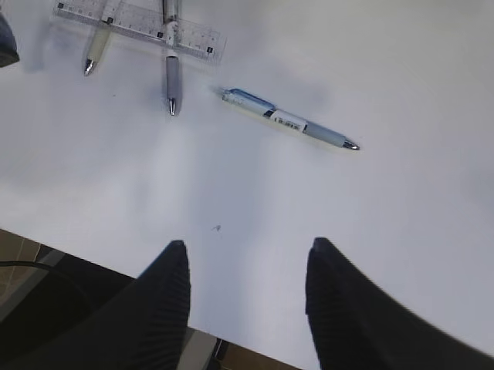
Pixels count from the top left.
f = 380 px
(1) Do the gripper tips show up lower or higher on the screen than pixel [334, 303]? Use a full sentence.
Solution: In the picture, the gripper tips appear higher than pixel [334, 303].
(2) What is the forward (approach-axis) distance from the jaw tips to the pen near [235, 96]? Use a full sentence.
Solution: For the fingertips to be even with the pen near [235, 96], the arm must advance 10.1 inches.
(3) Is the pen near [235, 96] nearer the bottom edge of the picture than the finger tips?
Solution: No.
